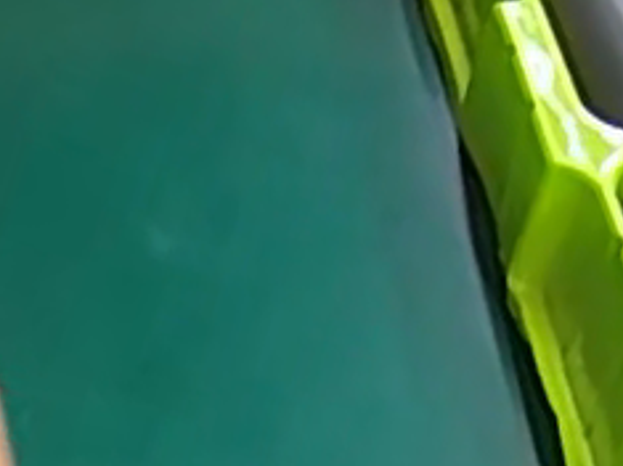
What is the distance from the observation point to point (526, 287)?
292 mm

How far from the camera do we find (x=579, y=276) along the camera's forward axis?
282 millimetres

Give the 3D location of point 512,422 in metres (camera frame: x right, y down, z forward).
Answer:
(0.032, 0.030, 0.276)

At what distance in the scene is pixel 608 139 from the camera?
29.0cm

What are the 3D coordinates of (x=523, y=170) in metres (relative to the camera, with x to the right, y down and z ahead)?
(0.037, -0.011, 0.302)

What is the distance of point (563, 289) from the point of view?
285mm

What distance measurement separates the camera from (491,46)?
327 mm

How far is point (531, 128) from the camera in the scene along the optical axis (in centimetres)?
29.5

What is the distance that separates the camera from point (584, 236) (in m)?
0.281

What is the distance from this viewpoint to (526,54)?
0.312 m

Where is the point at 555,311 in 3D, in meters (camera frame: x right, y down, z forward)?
(0.040, 0.013, 0.286)

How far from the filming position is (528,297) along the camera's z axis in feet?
0.952
